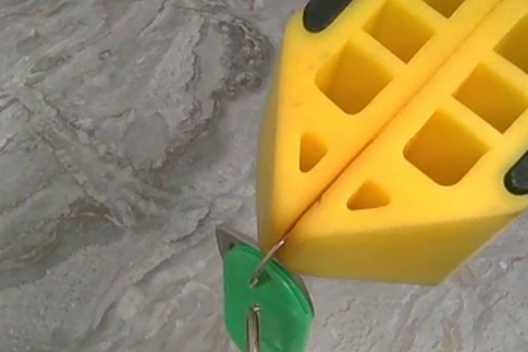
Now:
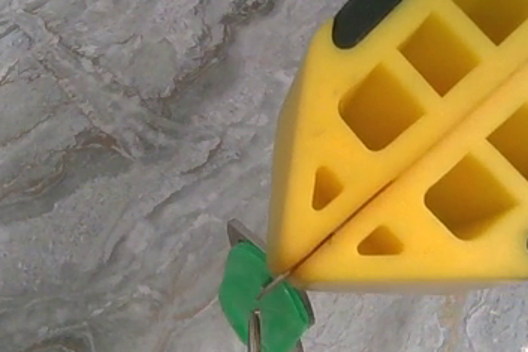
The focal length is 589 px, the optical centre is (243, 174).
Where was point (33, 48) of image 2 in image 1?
[32, 120]
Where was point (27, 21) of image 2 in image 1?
[27, 95]
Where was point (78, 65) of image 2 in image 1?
[74, 137]
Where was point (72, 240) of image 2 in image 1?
[63, 306]
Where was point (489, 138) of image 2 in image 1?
moved
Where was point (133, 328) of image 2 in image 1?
out of view
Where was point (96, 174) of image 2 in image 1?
[88, 242]
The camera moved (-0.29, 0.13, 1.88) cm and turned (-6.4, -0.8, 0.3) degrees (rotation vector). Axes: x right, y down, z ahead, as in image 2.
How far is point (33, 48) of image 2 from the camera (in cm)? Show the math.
Match in image 1: (32, 120)
Lens distortion: small
With the camera's turn undone = (32, 120) rotated by (6.4, 0.8, -0.3) degrees = (37, 54)
Parallax in y = 54 - 48 = 6 px, too small to triangulate
Depth by eye ~ 48.0 cm
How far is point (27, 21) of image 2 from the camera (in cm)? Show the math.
Match in image 1: (27, 95)
Lens distortion: small
With the camera's turn undone = (27, 95) rotated by (6.4, 0.8, -0.3) degrees = (31, 28)
Parallax in y = 28 - 21 = 7 px, too small to triangulate
Depth by eye ~ 49.7 cm
